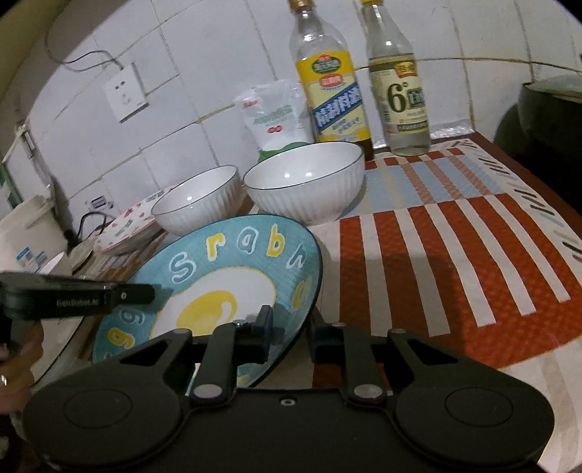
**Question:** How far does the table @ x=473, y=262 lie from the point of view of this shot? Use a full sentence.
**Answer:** The table @ x=473, y=262 sits 6.4 inches from the camera.

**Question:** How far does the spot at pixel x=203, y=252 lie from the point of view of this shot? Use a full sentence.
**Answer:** The spot at pixel x=203, y=252 sits 10.3 inches from the camera.

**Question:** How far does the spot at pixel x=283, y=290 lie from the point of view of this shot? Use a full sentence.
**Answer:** The spot at pixel x=283, y=290 sits 7.2 inches from the camera.

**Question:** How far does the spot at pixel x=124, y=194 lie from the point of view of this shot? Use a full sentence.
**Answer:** The spot at pixel x=124, y=194 sits 21.1 inches from the camera.

